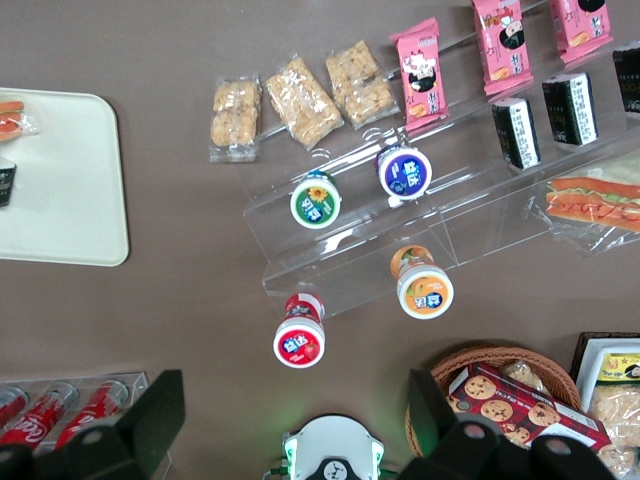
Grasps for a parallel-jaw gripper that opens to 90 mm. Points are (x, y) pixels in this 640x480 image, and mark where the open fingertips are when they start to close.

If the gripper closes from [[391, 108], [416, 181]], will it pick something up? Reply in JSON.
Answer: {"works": false, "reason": "finger_hits_object"}

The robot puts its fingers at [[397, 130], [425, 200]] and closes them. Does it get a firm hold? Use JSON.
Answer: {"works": true}

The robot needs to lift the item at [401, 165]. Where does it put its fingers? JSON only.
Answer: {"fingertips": [[379, 196], [424, 144]]}

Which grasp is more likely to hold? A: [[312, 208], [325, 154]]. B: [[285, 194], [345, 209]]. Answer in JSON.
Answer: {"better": "B", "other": "finger_hits_object"}

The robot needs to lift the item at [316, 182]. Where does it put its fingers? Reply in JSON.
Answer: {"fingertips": [[285, 191], [347, 205]]}

